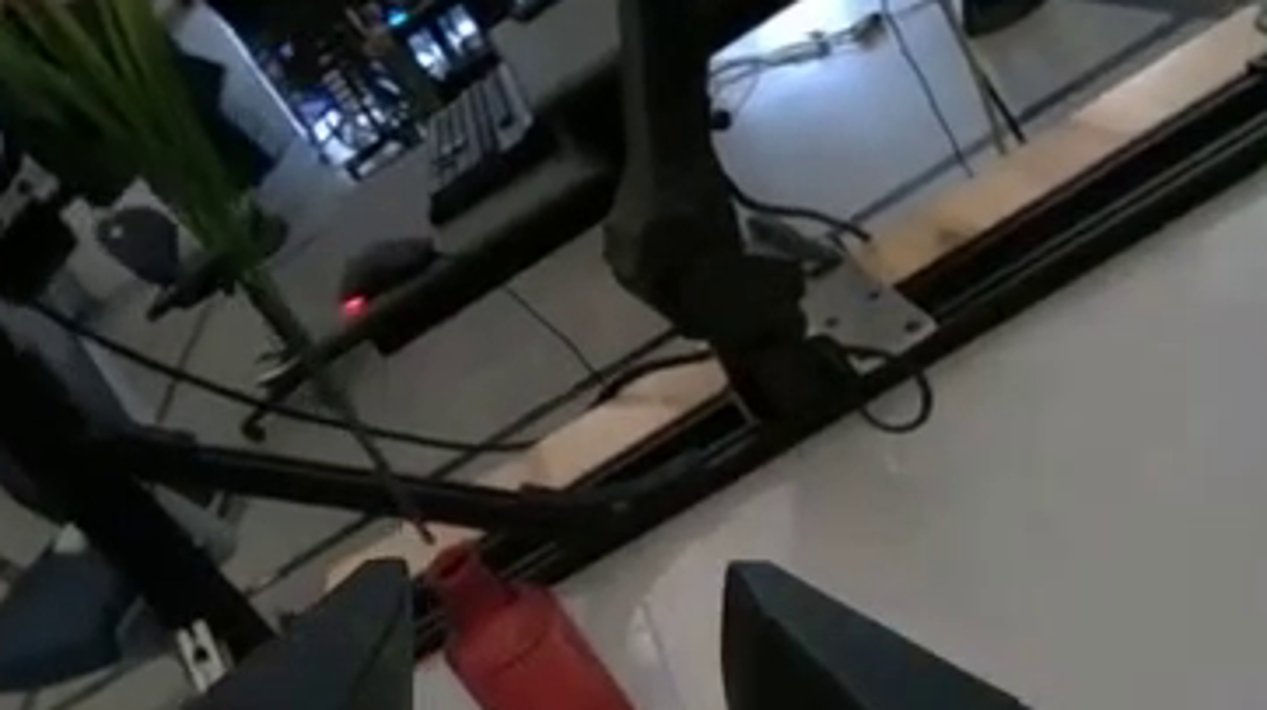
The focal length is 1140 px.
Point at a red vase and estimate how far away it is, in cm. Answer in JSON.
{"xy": [540, 694], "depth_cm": 50.9}
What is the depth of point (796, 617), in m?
0.091
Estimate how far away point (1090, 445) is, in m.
0.523
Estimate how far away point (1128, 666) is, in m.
0.421
